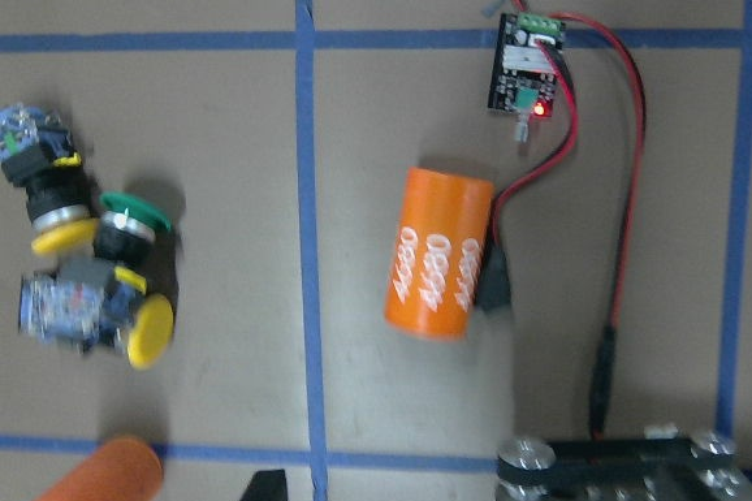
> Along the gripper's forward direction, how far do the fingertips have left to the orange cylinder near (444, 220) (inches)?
Something like 6.1 inches.
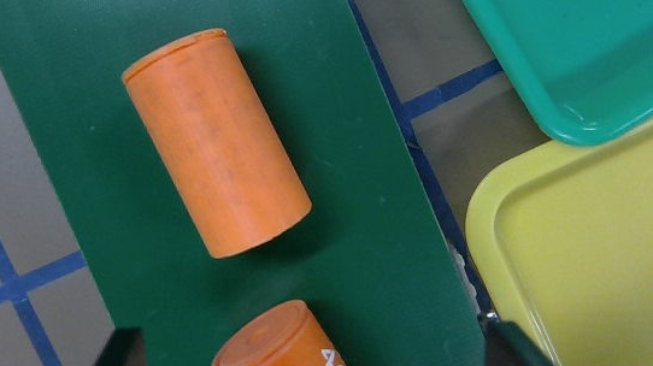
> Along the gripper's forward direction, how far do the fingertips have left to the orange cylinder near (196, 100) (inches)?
Something like 2.3 inches.
